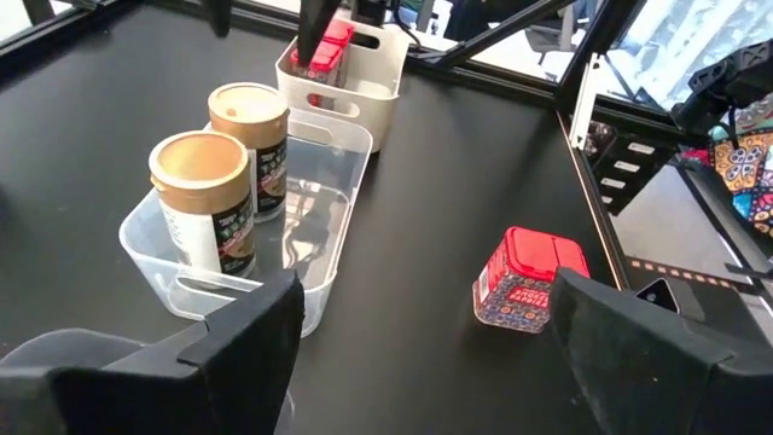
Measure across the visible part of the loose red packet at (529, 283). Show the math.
True size ≈ 9.4 cm
Opposite edges: (503, 327), (558, 236)
Size in pixels = sqrt((558 - 503)^2 + (327 - 236)^2) = 106 px
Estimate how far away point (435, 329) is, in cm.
34.0
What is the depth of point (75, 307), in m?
0.29
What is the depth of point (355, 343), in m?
0.31
